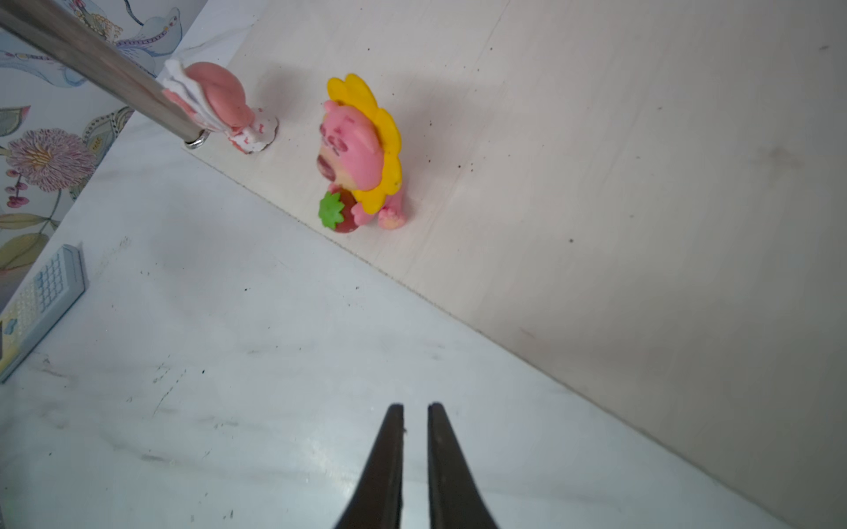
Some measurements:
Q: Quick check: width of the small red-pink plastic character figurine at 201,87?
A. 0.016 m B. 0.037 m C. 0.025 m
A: B
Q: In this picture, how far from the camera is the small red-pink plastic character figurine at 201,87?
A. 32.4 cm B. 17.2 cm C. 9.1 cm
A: B
